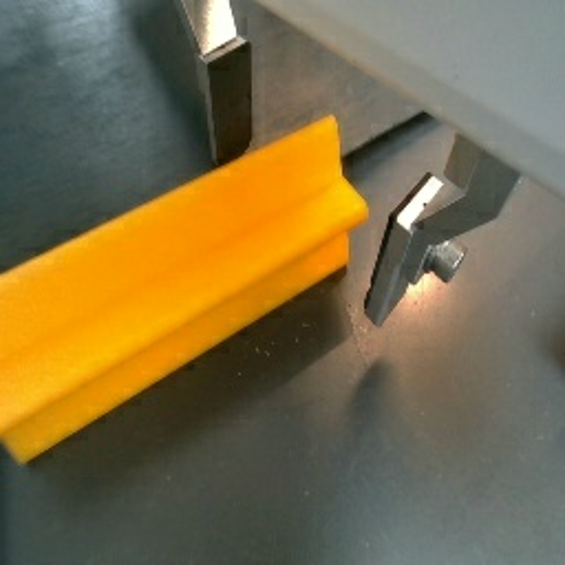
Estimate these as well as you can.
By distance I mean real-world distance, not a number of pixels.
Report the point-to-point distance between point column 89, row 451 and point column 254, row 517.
Approx. 0.067 m.
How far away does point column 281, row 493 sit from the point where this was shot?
Approx. 0.119 m.
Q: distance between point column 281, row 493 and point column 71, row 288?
Approx. 0.089 m.
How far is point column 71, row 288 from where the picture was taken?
Approx. 0.116 m.
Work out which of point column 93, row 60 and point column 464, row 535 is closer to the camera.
Point column 464, row 535.
